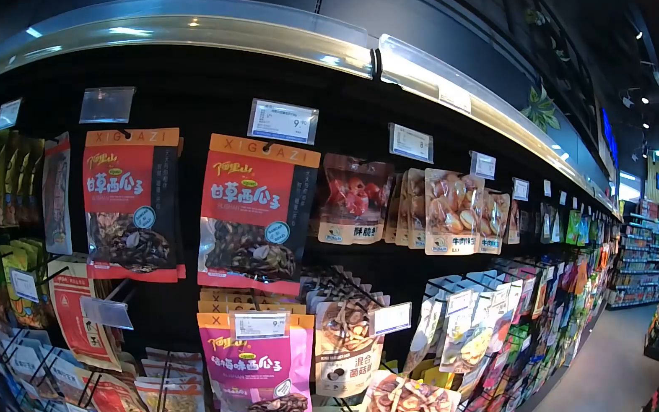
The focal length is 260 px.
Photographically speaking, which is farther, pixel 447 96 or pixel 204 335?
pixel 204 335

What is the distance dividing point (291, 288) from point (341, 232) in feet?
0.428

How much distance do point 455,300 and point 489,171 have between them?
0.252m

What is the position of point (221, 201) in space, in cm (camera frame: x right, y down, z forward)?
(-16.3, -0.6, 36.6)

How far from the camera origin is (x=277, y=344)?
1.179 feet

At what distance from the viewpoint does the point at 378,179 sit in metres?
0.485

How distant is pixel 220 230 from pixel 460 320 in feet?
1.915

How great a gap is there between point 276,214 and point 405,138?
0.219 m

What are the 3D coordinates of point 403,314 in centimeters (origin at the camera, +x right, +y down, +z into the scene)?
(11.5, 17.1, 37.1)

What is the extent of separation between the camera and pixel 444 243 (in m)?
0.433

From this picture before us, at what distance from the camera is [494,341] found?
0.612 metres

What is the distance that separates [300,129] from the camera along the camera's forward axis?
11.28 inches

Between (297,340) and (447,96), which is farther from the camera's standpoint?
(297,340)

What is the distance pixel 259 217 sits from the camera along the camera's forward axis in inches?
14.94

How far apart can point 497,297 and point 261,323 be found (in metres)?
0.519

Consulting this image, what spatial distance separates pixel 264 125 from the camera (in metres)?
0.270

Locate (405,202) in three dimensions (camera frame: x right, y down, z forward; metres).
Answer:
(0.155, -0.007, 0.513)

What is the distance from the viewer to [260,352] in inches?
13.79

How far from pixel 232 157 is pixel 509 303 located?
85.5cm

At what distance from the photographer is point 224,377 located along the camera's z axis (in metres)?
0.332

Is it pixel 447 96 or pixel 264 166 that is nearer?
pixel 447 96
